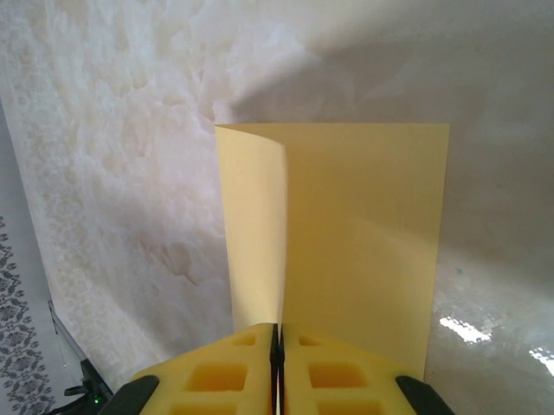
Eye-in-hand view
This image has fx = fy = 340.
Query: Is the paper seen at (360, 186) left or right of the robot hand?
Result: Right
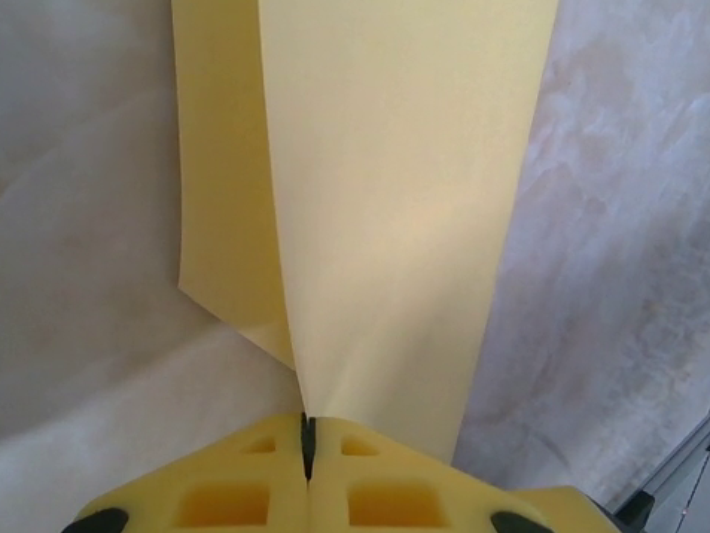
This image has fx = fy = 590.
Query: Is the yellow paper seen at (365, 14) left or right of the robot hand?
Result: Right
